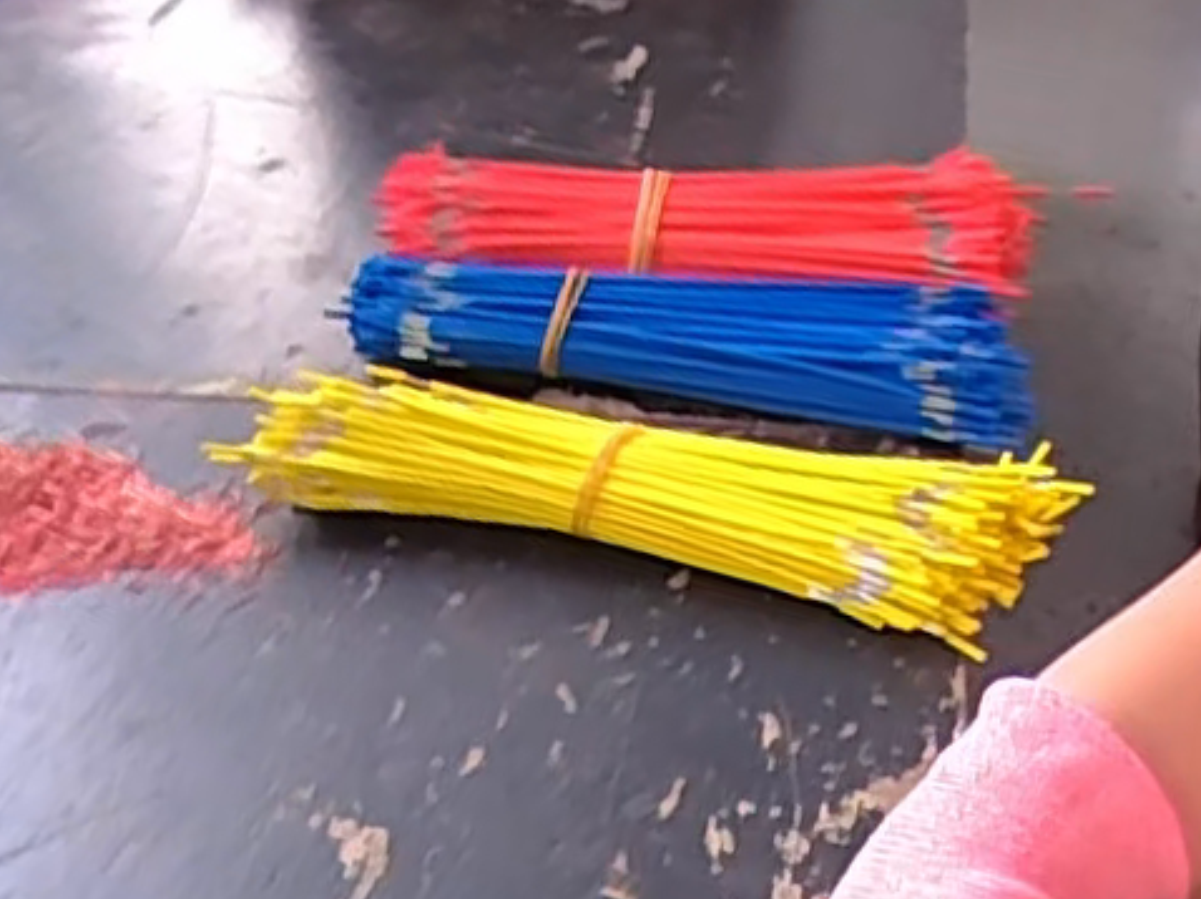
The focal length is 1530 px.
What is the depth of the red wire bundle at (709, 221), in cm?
61.2
